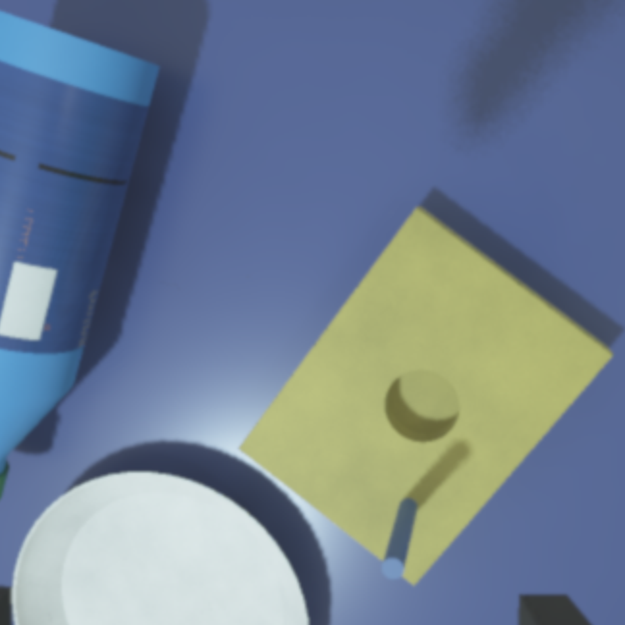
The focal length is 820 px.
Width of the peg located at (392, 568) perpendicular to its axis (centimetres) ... 0.7
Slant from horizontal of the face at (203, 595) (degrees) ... 0
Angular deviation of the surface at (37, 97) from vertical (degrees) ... 74
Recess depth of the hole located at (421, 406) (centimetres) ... 1.3
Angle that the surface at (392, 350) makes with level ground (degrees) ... 0
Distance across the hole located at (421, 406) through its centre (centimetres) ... 2.9
